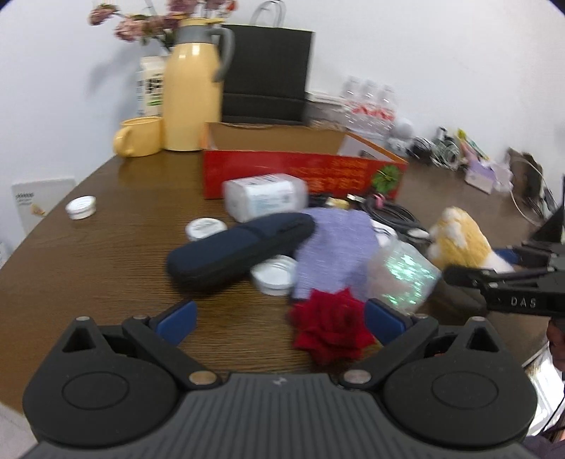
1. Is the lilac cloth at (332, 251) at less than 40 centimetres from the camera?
yep
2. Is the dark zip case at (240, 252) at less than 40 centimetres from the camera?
yep
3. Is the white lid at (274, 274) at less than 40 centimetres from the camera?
yep
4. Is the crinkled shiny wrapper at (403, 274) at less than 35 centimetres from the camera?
yep
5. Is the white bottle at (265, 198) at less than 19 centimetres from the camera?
nope
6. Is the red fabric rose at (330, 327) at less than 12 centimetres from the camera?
nope
